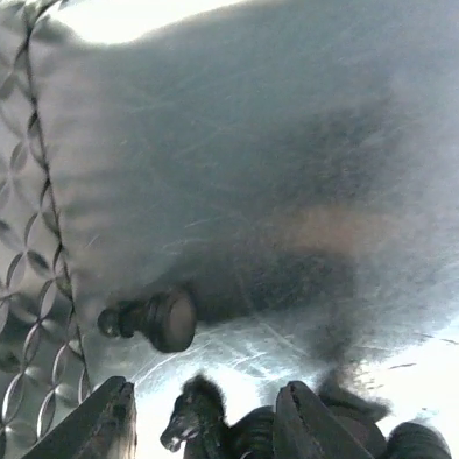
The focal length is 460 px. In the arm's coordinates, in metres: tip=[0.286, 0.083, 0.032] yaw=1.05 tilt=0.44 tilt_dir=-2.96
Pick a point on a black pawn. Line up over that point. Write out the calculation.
Black pawn: pixel (163, 317)
Where the gripper would land: (233, 361)
Gap right in the picture ≈ -0.016 m
Gap up in the picture ≈ 0.013 m
Picture right, in the arm's axes = (cos(yaw), sin(yaw)) = (cos(1.05), sin(1.05)) = (0.498, 0.867)
Picture up, in the arm's axes = (-sin(yaw), cos(yaw)) = (-0.867, 0.498)
Move = gap right × picture right + gap up × picture up = -0.016 × (0.498, 0.867) + 0.013 × (-0.867, 0.498) = (-0.019, -0.007) m
Target = tip + move = (0.286, 0.083) + (-0.019, -0.007) = (0.267, 0.076) m
Distance to move = √((-0.019)² + (-0.007)²) = 0.02025 m
Lined up before moving (within 0.02 m)? 0.02025 ≥ 0.02, so no
